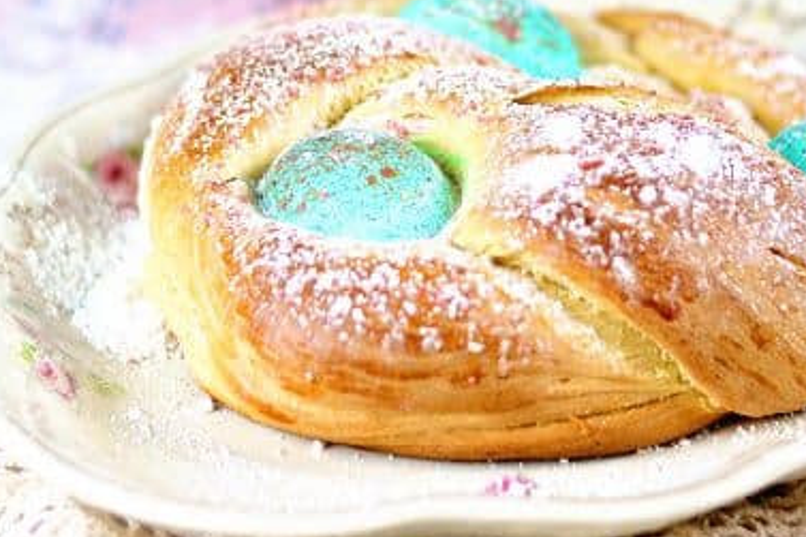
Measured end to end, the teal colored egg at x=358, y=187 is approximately 1.9 inches.
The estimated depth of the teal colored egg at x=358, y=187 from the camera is 25.1 inches.
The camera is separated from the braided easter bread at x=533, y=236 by 24.4 inches.
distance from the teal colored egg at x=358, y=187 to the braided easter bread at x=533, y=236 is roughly 1.9 inches
